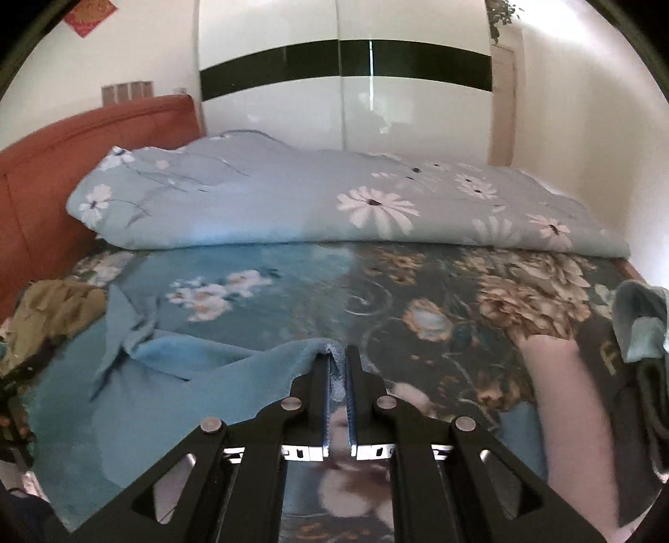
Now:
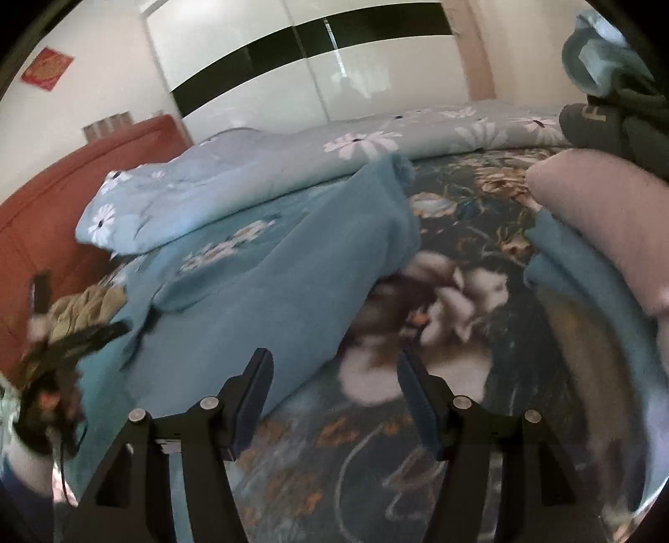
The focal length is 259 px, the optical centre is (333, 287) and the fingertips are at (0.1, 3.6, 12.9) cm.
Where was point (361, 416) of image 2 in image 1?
[331, 523]
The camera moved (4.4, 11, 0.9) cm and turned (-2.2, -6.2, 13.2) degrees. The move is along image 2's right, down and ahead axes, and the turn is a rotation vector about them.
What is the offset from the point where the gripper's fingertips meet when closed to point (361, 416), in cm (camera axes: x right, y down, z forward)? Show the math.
Match in image 1: (331, 523)
Lens distortion: too large to triangulate
Depth by eye ~ 14.9 cm
Right of the camera ~ 1.7 cm
Down from the camera ~ 8.2 cm
Offset = (right, down, depth) - fingertips = (1.7, 8.2, 14.9) - (0.1, 3.6, 12.9) = (1.6, 4.6, 2.0) cm
Between the fingers? no
